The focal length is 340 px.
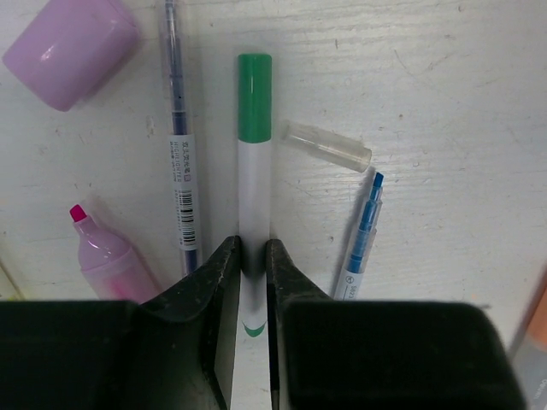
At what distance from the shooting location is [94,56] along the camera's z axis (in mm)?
108

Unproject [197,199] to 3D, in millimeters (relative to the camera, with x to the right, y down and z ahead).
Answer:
(-29, -4, 141)

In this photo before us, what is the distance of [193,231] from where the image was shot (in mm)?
144

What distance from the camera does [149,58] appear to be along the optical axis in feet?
0.397

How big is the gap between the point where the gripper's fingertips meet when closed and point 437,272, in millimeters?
89

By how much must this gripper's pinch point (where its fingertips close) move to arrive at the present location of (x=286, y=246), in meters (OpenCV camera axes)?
(0.014, 0.001, 0.003)

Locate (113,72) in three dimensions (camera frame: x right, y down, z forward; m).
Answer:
(-0.056, -0.050, 0.122)

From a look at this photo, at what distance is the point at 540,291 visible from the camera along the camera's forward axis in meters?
0.165

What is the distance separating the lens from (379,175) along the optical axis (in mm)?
136

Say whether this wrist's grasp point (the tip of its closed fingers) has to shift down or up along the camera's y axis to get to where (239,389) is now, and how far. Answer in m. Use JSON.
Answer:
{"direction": "down", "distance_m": 0.084}

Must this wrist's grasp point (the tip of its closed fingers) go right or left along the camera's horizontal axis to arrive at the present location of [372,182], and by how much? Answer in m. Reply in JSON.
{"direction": "right", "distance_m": 0.050}

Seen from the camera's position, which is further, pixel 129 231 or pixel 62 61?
pixel 129 231

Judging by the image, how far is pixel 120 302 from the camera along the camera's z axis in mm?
35

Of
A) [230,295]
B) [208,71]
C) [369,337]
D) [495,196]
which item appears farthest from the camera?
[495,196]

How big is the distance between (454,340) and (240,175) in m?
0.108

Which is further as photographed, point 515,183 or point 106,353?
point 515,183

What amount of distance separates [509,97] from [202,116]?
0.120 m

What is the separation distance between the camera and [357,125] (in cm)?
13.3

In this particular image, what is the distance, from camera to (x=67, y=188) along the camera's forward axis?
5.48 inches

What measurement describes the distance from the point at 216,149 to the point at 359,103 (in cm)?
5.9

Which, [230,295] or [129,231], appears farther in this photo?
[129,231]

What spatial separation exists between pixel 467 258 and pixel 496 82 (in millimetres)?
78

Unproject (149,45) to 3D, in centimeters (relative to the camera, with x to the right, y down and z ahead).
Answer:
(-4.2, -5.8, 11.9)

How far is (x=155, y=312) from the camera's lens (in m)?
0.071

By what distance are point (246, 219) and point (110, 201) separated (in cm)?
5.9

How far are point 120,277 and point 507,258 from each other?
0.177 meters

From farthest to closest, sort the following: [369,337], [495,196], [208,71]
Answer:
1. [495,196]
2. [208,71]
3. [369,337]
